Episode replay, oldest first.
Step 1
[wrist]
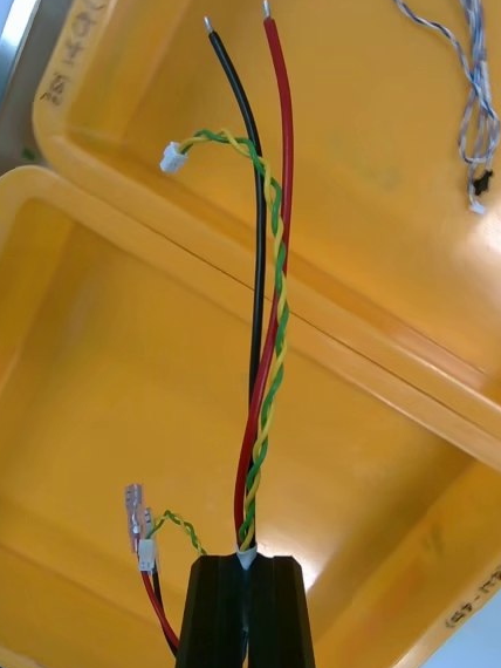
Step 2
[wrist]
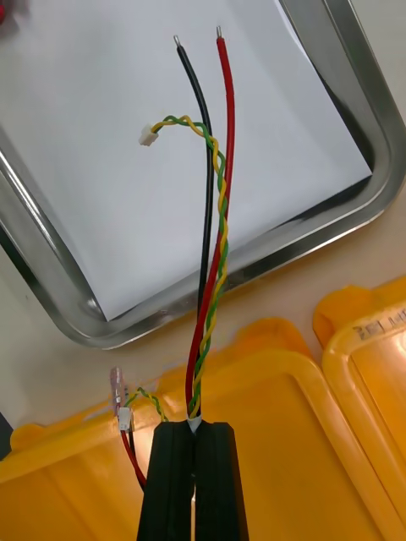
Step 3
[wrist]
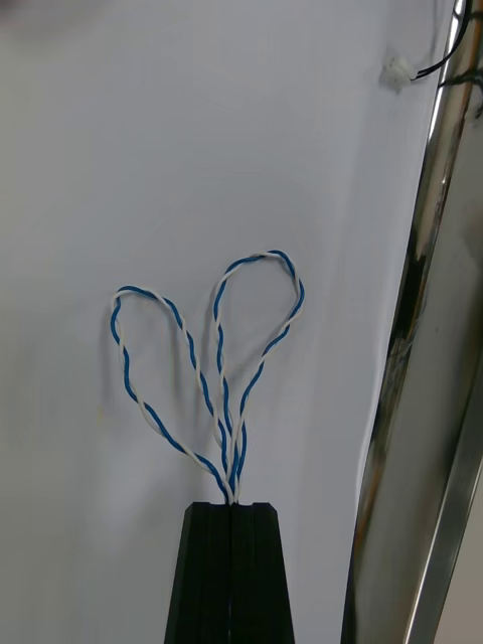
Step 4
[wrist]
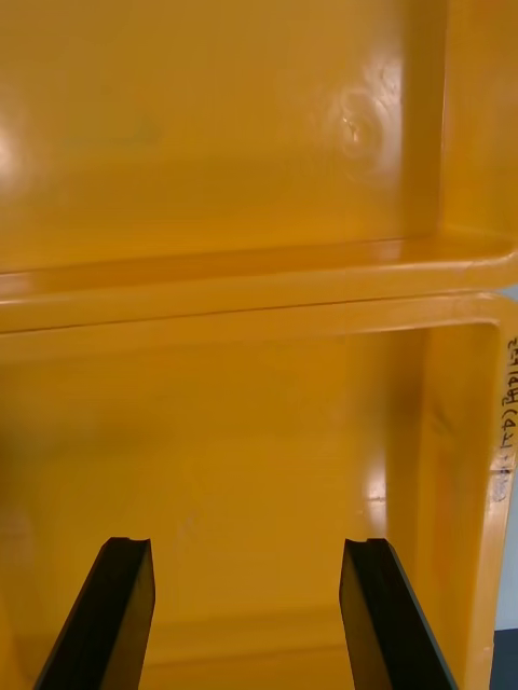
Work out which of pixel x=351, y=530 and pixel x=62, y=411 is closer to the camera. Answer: Pixel x=62, y=411
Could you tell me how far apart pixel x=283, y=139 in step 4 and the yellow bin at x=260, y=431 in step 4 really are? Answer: 172 millimeters
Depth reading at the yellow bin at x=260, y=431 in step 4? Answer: 274 millimeters
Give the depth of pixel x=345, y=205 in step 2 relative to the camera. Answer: 205 millimeters
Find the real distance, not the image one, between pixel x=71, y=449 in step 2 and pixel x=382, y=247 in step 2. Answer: 256 millimeters
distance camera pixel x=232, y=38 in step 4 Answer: 208 millimeters
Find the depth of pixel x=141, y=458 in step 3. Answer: 129 millimeters
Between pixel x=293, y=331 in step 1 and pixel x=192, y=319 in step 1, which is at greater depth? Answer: Pixel x=192, y=319 in step 1
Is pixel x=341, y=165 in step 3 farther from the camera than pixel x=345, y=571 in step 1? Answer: No
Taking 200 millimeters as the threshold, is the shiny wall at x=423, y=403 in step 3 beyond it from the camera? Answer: No
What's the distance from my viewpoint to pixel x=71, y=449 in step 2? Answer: 230 millimeters
